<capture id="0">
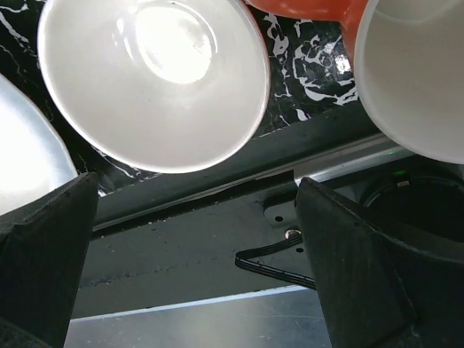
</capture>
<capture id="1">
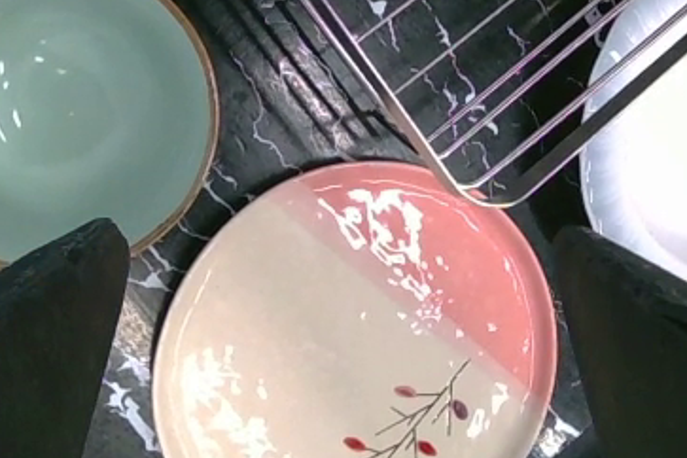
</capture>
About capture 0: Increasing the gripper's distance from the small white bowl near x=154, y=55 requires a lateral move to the right.
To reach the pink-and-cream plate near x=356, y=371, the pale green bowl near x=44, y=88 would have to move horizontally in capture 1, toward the right.
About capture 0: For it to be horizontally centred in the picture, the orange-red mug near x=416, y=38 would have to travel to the left.
